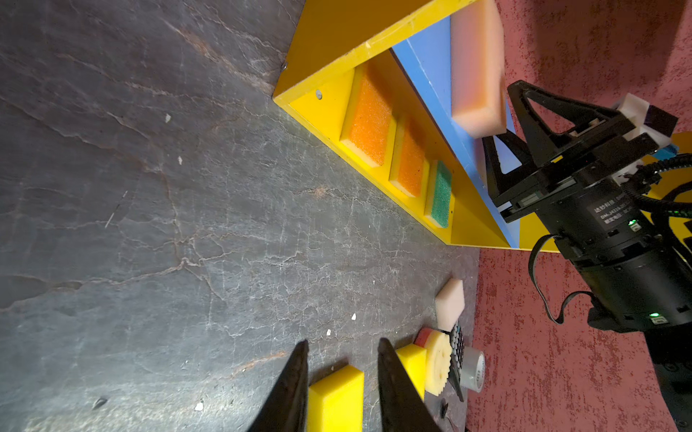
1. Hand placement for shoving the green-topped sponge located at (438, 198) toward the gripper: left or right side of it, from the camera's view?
Right.
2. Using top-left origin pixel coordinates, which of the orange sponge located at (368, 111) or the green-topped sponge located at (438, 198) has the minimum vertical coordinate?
The orange sponge.
